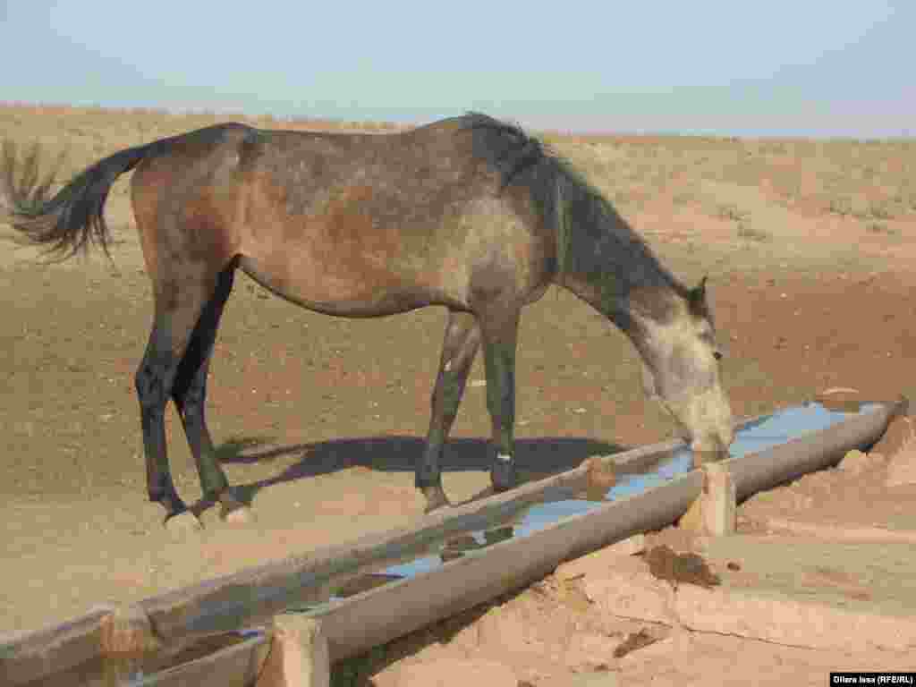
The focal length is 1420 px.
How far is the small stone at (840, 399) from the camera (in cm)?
1063.3
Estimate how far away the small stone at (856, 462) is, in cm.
921.9
